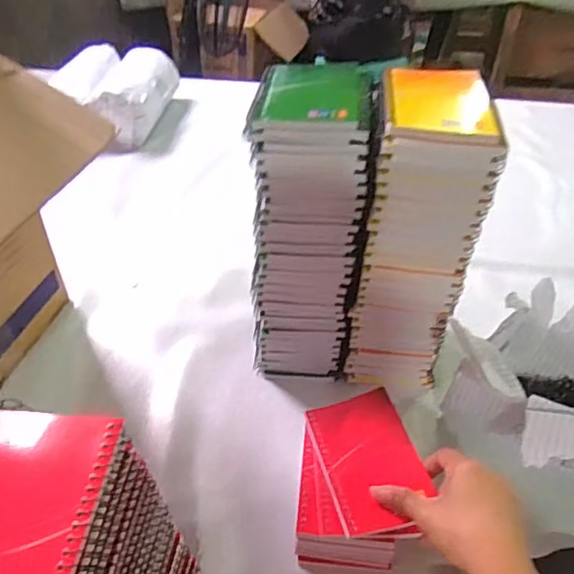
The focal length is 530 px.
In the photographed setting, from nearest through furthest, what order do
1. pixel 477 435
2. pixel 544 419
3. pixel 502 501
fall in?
1. pixel 502 501
2. pixel 544 419
3. pixel 477 435

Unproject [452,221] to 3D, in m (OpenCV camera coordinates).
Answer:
(0.135, -0.048, 0.459)

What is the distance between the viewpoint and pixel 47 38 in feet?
6.24

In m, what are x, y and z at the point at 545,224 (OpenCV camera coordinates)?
(0.394, -0.085, 0.858)

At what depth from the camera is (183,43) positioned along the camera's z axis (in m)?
1.71

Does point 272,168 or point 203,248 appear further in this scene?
point 203,248

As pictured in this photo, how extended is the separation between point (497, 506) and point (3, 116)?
49.2 centimetres

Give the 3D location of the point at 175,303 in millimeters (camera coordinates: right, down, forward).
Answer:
(-146, 27, 689)

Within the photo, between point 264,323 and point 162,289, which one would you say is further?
point 162,289

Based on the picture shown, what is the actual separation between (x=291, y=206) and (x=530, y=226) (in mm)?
526

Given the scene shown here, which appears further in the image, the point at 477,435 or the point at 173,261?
the point at 173,261

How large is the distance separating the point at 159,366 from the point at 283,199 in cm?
25.4

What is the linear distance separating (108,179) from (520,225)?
658mm

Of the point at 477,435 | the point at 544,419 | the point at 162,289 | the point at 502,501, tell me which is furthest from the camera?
the point at 162,289

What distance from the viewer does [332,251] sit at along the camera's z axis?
503 mm

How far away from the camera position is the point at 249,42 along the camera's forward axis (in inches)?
78.41

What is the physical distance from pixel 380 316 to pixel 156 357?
0.874 feet

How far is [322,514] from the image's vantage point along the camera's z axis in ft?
1.35

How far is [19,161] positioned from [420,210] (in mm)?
329

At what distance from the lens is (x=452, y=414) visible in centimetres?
53.9

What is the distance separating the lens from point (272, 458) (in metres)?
0.50

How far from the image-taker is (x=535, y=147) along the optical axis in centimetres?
108.9

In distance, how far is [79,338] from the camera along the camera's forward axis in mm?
627
